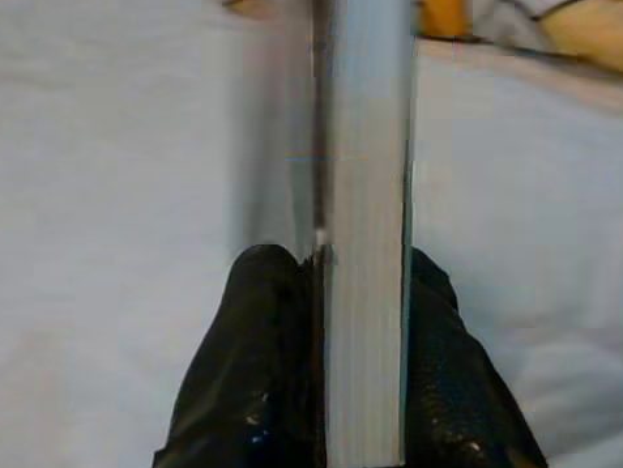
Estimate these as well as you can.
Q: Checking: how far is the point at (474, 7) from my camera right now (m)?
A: 0.525
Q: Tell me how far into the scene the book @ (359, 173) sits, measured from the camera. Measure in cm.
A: 6.4
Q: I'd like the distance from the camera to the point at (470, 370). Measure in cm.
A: 6.4
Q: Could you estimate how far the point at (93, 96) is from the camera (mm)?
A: 575
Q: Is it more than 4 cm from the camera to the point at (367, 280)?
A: Yep
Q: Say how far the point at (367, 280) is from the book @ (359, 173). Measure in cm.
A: 1.3
